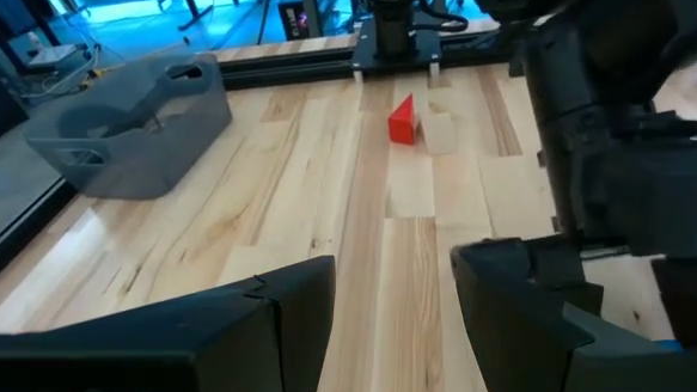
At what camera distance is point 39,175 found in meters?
2.291

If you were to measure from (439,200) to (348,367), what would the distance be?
0.169 meters

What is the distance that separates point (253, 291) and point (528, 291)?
55 millimetres

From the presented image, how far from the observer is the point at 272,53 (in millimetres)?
692

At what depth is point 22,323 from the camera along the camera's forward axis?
317 millimetres

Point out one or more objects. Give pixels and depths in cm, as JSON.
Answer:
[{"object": "wood block", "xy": [441, 131], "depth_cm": 42.3}, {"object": "red wedge", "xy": [402, 119], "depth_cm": 41.0}]

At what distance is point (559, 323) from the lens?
6.4cm

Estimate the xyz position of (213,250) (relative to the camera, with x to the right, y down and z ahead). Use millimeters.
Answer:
(-120, 48, 346)

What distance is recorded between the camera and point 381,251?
313 millimetres

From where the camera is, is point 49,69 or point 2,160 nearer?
point 2,160

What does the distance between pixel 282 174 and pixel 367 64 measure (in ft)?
0.743

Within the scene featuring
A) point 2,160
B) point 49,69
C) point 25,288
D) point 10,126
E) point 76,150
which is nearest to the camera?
point 25,288

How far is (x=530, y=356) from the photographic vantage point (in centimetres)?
6.6

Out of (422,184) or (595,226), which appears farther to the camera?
(422,184)

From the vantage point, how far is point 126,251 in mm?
363

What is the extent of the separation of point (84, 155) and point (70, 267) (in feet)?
0.365

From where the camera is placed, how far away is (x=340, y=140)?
0.450 m

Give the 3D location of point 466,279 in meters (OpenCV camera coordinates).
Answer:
(0.029, 0.020, 0.094)
